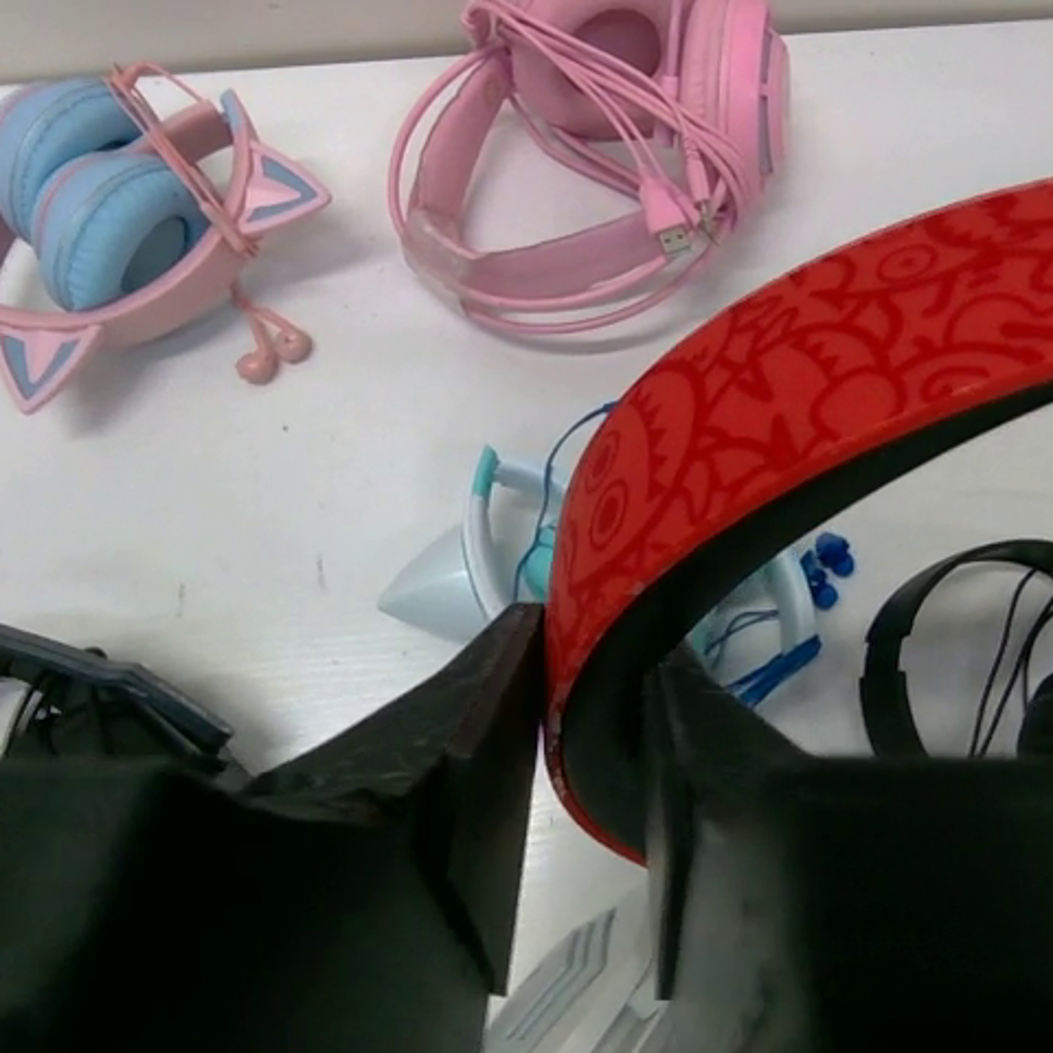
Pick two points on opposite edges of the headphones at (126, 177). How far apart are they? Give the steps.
Physical size ≈ 12.9 cm
Endpoints: (113, 74), (147, 340)
Size in the image = √((147 − 113)² + (340 − 74)²) = 268 px
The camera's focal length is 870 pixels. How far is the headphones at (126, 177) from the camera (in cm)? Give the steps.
Depth = focal length × physical size / size in the image = 870 × 12.9 / 268 = 41.9 cm
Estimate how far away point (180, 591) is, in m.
0.399
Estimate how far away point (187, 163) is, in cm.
40.8
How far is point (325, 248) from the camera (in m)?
0.465
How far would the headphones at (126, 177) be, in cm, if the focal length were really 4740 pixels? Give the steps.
Depth = focal length × physical size / size in the image = 4740 × 12.9 / 268 = 228.2 cm
